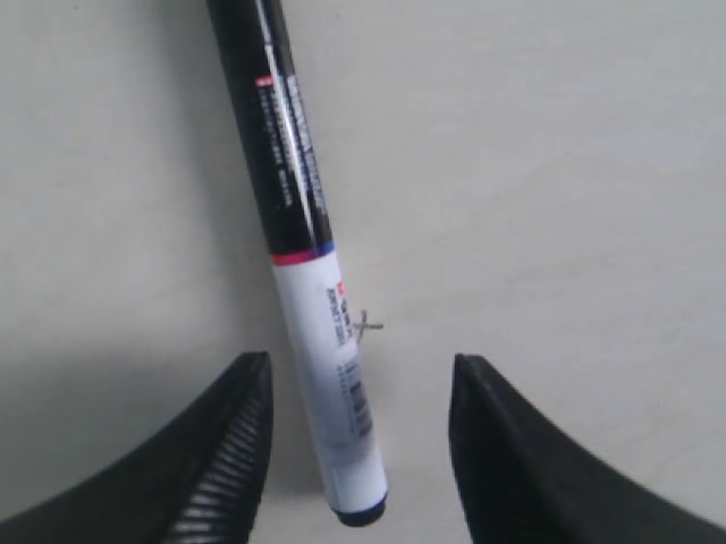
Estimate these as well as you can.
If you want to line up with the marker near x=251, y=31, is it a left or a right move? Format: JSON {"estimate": "left"}
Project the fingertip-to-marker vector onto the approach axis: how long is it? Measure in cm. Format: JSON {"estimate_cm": 1.5}
